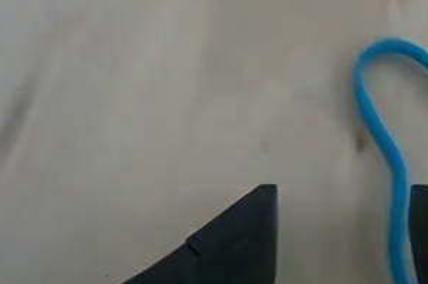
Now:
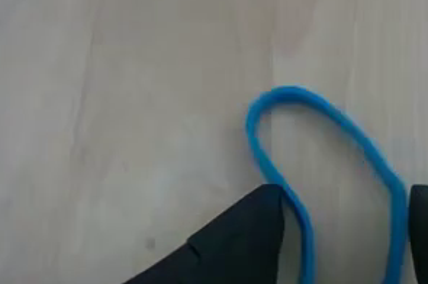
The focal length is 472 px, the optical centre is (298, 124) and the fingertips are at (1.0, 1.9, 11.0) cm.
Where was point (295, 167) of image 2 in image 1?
[394, 104]
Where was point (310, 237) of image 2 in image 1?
[402, 174]
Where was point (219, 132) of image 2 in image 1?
[332, 66]
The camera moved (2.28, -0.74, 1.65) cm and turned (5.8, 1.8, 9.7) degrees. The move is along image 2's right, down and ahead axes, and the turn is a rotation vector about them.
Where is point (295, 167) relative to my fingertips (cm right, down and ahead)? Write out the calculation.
Same point in image 1: (394, 104)
Lens distortion: small
Without the rotation = (394, 104) rotated by (-5.8, -1.8, -9.7) degrees = (378, 137)
Shift in x = 378 − 295 = 83 px
Pixels from centre = 378 − 298 = 80 px
Depth = (focal length × move right − pixels from centre × move ahead) ÷ shift = (472 × 2.28 − 80 × 1.65) ÷ 83 = (1076.16 − 132) ÷ 83 = 944.16 ÷ 83 = 11.4 cm
Right of the camera = (x − centre x) × depth ÷ focal length = (295 − 298) × 11.4 ÷ 472 = -0.1 cm
Down from the camera = (y − centre y) × depth ÷ focal length = (167 − 124) × 11.4 ÷ 472 = 1.0 cm
From the fingertips = (right, down, depth) − fingertips = (-0.1, 1.0, 11.4) − (1.0, 1.9, 11.0) = (-1.1, -0.9, 0.4) cm
Between the fingers? maybe
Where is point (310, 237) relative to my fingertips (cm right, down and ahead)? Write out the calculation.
Same point in image 1: (402, 174)
Lens distortion: small
Without the rotation = (402, 174) rotated by (-5.8, -1.8, -9.7) degrees = (399, 205)
Shift in x = 399 − 310 = 89 px
Pixels from centre = 399 − 298 = 101 px
Depth = (focal length × move right − pixels from centre × move ahead) ÷ shift = (472 × 2.28 − 101 × 1.65) ÷ 89 = (1076.16 − 166.65) ÷ 89 = 909.51 ÷ 89 = 10.2 cm
Right of the camera = (x − centre x) × depth ÷ focal length = (310 − 298) × 10.2 ÷ 472 = 0.3 cm
Down from the camera = (y − centre y) × depth ÷ focal length = (237 − 124) × 10.2 ÷ 472 = 2.4 cm
From the fingertips = (right, down, depth) − fingertips = (0.3, 2.4, 10.2) − (1.0, 1.9, 11.0) = (-0.7, 0.5, -0.8) cm
Between the fingers? yes
